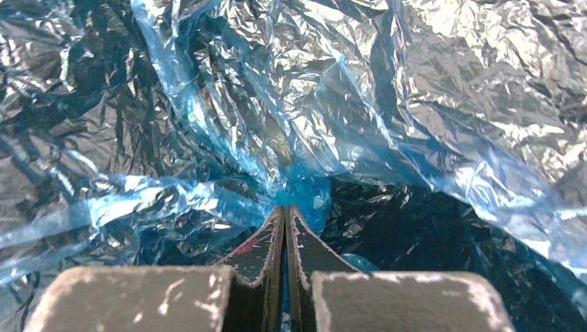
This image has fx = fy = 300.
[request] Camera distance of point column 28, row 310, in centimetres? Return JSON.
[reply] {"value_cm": 11.2}
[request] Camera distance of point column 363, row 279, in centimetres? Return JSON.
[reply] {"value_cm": 3.2}
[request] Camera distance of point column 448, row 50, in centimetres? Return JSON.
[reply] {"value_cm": 8.7}
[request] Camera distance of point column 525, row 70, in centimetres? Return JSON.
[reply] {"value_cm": 8.0}
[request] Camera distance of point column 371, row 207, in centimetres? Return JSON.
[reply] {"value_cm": 27.6}
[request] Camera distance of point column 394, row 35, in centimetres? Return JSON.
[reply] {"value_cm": 9.7}
